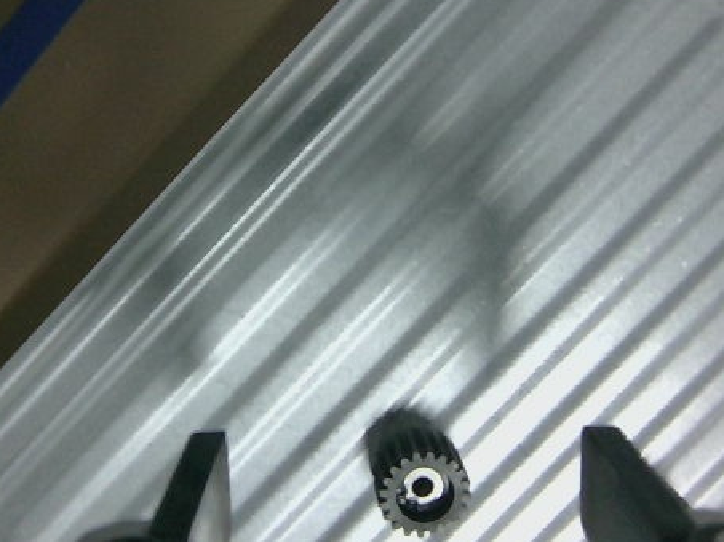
Quick one: lateral offset from the jaws to the small black toothed bearing gear in cm?
Answer: 0.6cm to the right or so.
Report fingertip-to-ribbed silver tray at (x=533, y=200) range. [cm]
Answer: Around 6.6cm to the ribbed silver tray.
How far should the end effector advance along its axis to be level with the small black toothed bearing gear in cm?
Answer: Around 1.2cm to go.
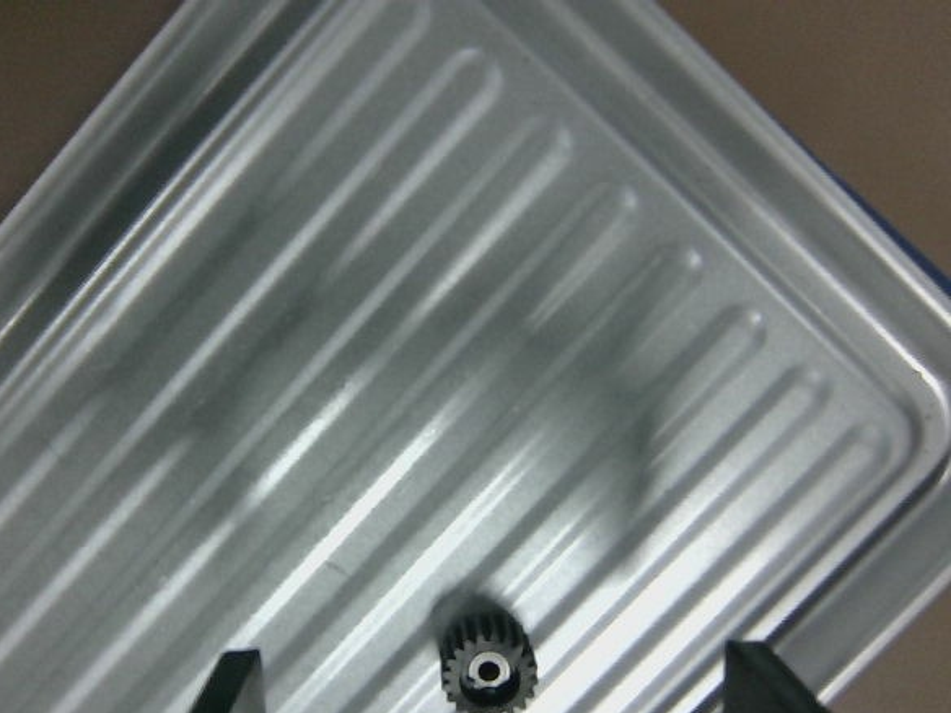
Quick one: lateral offset from the jaws to the ribbed silver tray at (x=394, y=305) in cm?
Answer: 2.0cm to the left or so.
Report fingertip-to-small black toothed bearing gear range. [cm]
Answer: Around 0.8cm to the small black toothed bearing gear.
How far should the end effector advance along its axis to be level with the ribbed silver tray in cm?
Answer: Around 1.0cm to go.
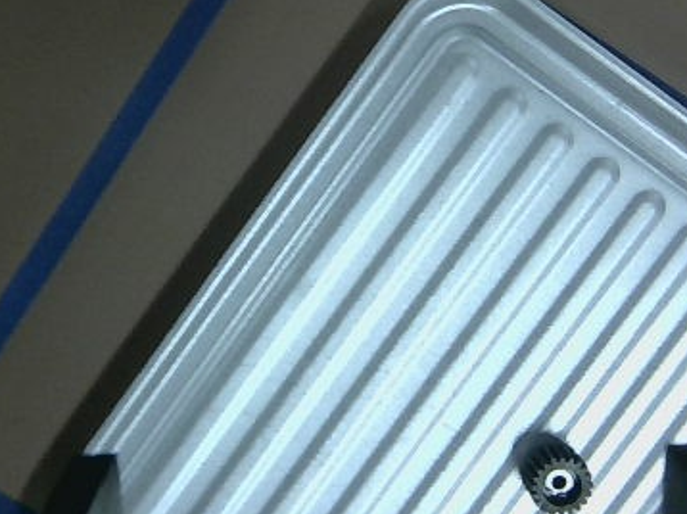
Quick one: lateral offset from the jaws to the small black toothed bearing gear in cm?
Answer: 6.8cm to the right or so.
Report fingertip-to-ribbed silver tray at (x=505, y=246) range. [cm]
Answer: Around 14.9cm to the ribbed silver tray.
How far should the end effector advance along its axis to be level with the small black toothed bearing gear in cm?
Answer: Around 13.6cm to go.
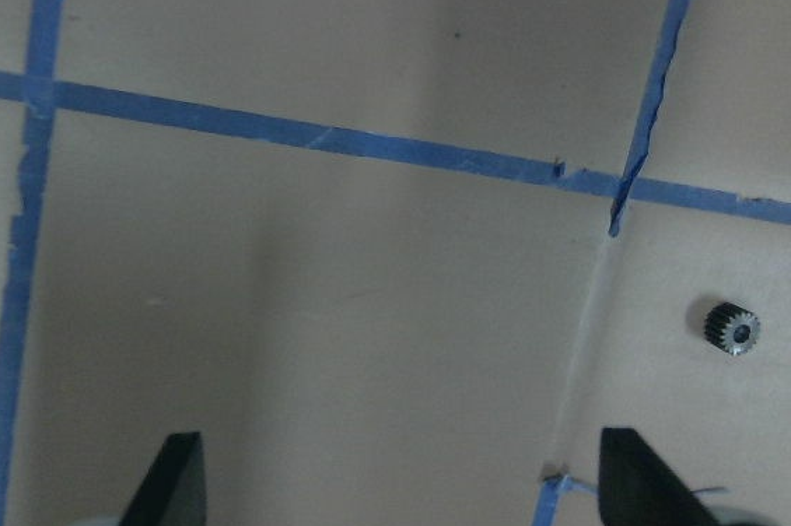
Quick one: lateral offset from the jaws to the small black toothed bearing gear in cm?
Answer: 15.0cm to the right or so.
How far should the end effector advance along its axis to be level with the small black toothed bearing gear in cm?
Answer: Around 11.4cm to go.
